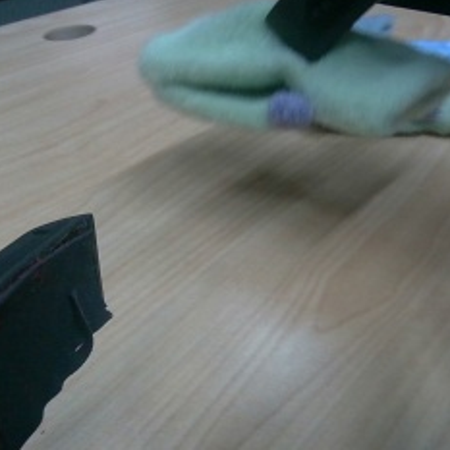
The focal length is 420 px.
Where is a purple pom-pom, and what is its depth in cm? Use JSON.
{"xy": [288, 107], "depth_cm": 14.8}
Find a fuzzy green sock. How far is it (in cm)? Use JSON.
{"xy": [379, 89], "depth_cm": 14.3}
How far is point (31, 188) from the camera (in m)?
0.216
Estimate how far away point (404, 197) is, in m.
0.199
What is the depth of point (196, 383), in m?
0.132
